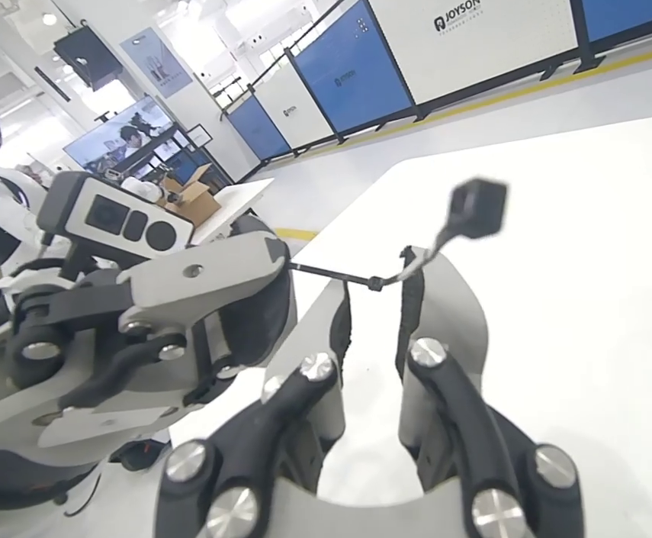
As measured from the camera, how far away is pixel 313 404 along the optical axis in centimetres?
8.1

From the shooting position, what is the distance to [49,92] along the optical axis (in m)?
4.648

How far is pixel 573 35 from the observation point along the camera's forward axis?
1.845 m

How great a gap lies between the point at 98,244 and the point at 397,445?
0.759 feet

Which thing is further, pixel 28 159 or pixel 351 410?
pixel 28 159

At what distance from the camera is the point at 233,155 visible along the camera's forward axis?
4.781 m

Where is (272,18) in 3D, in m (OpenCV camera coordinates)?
(-0.684, -3.578, 5.212)

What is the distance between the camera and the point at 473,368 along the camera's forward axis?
0.280ft

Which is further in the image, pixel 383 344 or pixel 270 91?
pixel 270 91

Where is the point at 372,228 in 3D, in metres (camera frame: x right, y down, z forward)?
(0.078, -0.062, 0.530)

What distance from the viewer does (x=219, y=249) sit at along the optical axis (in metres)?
0.133

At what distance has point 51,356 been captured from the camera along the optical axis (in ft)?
0.418

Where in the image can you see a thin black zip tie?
[331, 274]

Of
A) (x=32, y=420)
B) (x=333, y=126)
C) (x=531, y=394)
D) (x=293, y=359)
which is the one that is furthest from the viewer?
(x=333, y=126)

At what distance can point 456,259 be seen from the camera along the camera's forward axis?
13.97 inches

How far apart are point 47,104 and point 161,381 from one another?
5854 millimetres

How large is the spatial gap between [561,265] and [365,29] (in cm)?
336.4

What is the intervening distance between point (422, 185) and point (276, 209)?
127.58 inches
